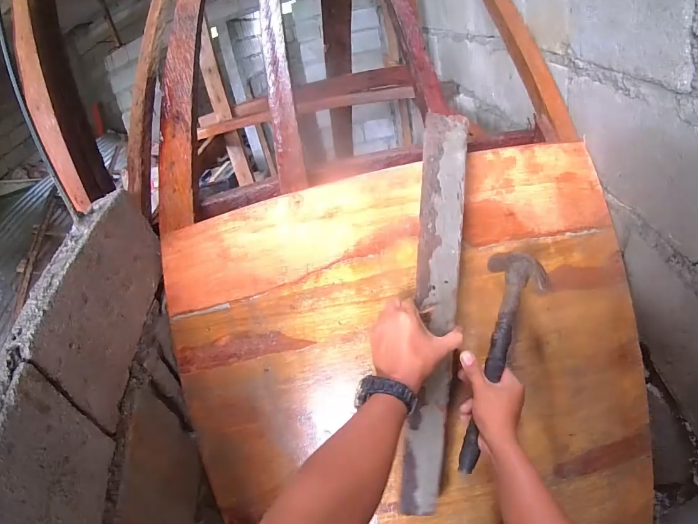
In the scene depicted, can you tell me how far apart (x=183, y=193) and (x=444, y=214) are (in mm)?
509

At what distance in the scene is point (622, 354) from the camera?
52.2cm

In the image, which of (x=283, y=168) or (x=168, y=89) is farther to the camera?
(x=168, y=89)

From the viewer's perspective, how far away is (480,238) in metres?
0.603

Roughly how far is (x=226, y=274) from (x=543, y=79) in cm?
71.1

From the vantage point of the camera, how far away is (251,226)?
670 millimetres

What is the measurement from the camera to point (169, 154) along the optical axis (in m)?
0.747

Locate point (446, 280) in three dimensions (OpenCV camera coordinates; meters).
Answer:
(0.140, 0.026, 0.547)

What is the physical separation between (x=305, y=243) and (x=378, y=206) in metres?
0.137

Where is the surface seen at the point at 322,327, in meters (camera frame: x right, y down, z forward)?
(-0.045, 0.105, 0.623)

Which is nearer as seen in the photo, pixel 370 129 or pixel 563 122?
pixel 563 122

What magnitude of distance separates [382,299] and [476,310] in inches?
5.88

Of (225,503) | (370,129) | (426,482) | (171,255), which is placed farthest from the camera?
(370,129)

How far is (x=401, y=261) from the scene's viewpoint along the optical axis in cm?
62.0

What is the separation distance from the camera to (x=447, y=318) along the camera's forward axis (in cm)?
53.8

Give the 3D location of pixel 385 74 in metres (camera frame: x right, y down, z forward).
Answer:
(0.124, -0.782, 1.465)

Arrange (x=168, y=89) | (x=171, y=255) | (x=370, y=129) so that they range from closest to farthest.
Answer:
(x=171, y=255)
(x=168, y=89)
(x=370, y=129)

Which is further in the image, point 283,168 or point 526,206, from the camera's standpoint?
point 283,168

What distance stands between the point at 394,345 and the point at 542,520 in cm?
29.3

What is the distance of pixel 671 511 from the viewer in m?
0.409

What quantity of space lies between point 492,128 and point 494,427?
92.2 cm

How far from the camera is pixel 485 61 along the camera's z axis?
97.0cm

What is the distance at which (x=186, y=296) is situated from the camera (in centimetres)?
67.1
